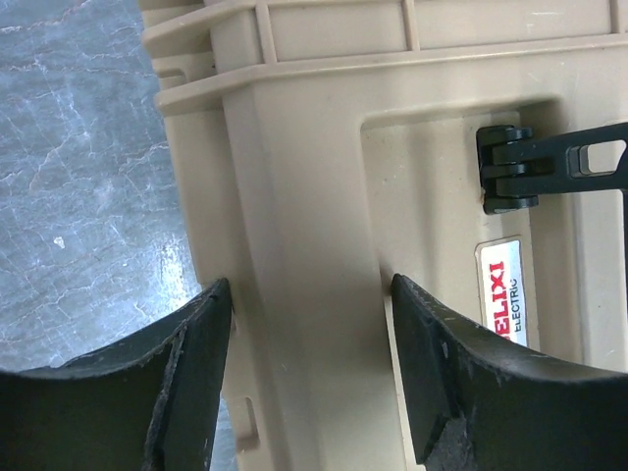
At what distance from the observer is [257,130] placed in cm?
12.7

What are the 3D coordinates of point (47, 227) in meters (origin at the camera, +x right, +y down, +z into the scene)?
(-0.209, -0.007, 0.293)

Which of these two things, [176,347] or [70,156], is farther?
[70,156]

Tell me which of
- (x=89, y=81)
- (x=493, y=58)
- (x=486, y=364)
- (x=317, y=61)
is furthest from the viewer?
(x=89, y=81)

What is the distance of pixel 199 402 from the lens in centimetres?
10.3

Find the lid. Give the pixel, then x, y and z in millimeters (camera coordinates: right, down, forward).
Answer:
(324,195), at (2, -14, 135)

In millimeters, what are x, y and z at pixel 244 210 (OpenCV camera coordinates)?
(-27, -10, 140)

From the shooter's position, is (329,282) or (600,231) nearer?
(329,282)

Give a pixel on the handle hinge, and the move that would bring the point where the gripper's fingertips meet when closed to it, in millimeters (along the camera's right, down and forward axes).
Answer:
(508, 169), offset (84, -49, 16)

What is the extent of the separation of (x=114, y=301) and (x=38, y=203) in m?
0.093

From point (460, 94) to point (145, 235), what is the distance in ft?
0.856

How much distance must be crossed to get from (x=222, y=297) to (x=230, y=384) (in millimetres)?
58

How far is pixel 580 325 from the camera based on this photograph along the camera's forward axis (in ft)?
0.575

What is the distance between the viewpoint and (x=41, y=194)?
290 mm

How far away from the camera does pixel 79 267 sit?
0.301m

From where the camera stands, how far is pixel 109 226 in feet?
0.995

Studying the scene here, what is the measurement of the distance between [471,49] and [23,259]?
0.332m

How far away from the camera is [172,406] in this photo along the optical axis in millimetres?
83

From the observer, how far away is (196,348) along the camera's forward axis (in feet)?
0.326
